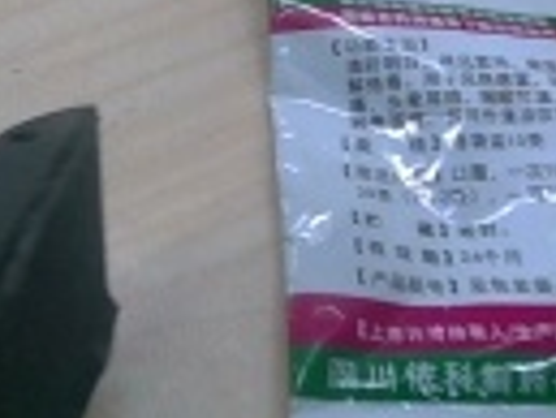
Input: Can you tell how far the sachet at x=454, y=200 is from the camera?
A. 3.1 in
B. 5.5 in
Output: B. 5.5 in
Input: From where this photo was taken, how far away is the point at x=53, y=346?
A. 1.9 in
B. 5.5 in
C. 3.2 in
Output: C. 3.2 in
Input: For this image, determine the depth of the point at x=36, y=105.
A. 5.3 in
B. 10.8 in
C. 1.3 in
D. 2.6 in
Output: A. 5.3 in
